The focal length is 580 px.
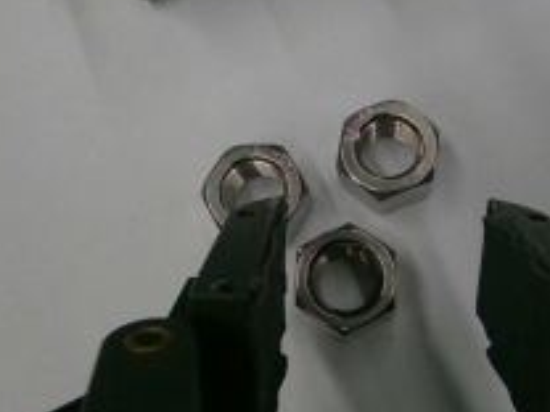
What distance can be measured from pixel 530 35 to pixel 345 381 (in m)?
0.095

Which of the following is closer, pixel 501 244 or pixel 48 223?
pixel 501 244

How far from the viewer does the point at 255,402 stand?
73 mm

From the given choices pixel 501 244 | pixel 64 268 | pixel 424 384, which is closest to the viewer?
pixel 501 244

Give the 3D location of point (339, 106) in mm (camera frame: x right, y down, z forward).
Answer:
(16, -24, 140)

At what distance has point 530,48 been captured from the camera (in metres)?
0.136

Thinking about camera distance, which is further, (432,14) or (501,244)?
(432,14)

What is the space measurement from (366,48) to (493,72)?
32mm

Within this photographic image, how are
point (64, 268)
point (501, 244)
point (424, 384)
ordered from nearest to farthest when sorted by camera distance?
1. point (501, 244)
2. point (424, 384)
3. point (64, 268)

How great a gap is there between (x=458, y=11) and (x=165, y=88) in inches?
3.04

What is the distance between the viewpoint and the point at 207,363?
2.85 inches

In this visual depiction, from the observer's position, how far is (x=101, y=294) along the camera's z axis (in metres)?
0.137

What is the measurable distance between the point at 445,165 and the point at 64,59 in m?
0.103

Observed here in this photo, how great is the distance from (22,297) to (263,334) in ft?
0.283

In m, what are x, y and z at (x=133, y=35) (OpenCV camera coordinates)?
(-0.037, -0.045, 0.155)

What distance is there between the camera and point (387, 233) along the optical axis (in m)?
0.130

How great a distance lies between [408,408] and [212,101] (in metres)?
0.086

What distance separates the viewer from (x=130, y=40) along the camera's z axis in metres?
0.155

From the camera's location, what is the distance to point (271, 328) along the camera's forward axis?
0.269 ft

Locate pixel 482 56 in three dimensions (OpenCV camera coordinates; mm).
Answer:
(51, -37, 137)

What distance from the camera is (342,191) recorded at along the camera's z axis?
134 millimetres

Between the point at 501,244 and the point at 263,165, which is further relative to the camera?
the point at 263,165

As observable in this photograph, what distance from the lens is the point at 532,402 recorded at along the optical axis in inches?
2.99
